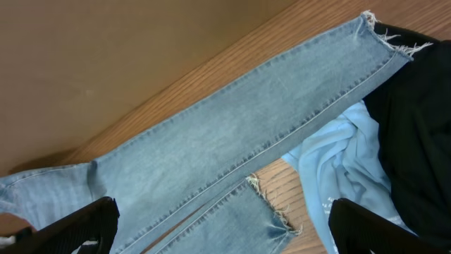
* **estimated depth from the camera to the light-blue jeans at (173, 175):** 18 in.
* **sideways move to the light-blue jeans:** Left by 4 in.
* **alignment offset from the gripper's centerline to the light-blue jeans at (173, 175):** Left by 4 in and down by 8 in.
